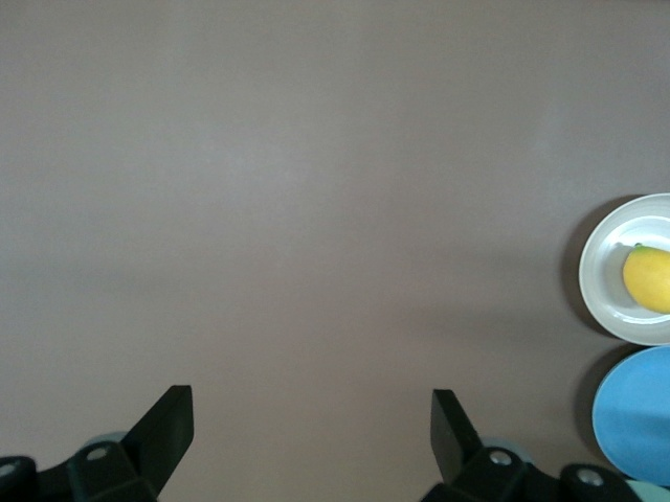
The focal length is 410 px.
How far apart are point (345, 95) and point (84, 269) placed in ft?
1.527

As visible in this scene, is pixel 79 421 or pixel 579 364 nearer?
pixel 579 364

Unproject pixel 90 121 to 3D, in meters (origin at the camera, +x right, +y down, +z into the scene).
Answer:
(-0.360, -0.194, 0.584)

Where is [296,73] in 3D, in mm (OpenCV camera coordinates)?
(-57, -249, 553)

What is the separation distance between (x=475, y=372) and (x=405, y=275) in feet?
0.567

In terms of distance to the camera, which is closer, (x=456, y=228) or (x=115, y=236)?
(x=456, y=228)

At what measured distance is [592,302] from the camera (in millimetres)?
536

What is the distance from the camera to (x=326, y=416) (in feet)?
1.977

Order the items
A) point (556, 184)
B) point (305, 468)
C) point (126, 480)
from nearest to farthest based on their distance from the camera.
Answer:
point (126, 480) < point (556, 184) < point (305, 468)

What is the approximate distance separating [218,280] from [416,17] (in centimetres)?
45.4

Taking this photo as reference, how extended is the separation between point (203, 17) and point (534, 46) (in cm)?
44.6

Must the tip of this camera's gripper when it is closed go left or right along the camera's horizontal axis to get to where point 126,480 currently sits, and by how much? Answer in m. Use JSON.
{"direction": "left", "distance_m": 0.043}

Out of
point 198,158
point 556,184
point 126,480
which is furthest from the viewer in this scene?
point 198,158

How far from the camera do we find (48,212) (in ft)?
1.984

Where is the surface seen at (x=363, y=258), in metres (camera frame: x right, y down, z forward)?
(0.036, 0.005, 0.573)

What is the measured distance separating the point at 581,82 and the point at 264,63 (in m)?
0.422

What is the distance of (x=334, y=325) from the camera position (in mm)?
587

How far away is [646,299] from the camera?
1.628 ft

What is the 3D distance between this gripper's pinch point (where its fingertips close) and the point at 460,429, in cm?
6.6

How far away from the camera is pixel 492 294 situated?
0.564 meters

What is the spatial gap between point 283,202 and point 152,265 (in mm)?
219

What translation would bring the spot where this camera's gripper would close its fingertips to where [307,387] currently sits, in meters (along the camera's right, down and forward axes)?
(-0.036, 0.133, 0.436)

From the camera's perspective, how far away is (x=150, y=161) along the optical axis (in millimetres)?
583

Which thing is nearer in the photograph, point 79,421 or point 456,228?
point 456,228

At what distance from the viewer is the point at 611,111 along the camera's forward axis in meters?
0.525

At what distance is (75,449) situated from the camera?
644 millimetres

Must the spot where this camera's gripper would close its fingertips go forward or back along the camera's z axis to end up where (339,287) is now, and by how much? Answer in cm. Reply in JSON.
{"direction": "forward", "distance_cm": 41.6}
